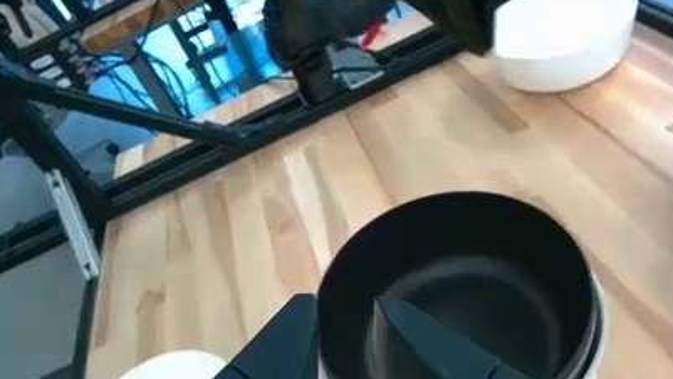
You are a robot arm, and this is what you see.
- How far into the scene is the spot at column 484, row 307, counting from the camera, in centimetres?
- That's 36.5 centimetres.
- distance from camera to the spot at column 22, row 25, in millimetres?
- 1741 millimetres.
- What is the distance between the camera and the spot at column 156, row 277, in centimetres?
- 62.8 centimetres.
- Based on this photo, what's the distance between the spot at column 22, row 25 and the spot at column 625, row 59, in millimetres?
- Estimated: 1788 millimetres.
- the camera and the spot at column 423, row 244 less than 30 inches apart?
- Yes
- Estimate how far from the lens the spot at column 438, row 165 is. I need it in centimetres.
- 60.2 centimetres or so.
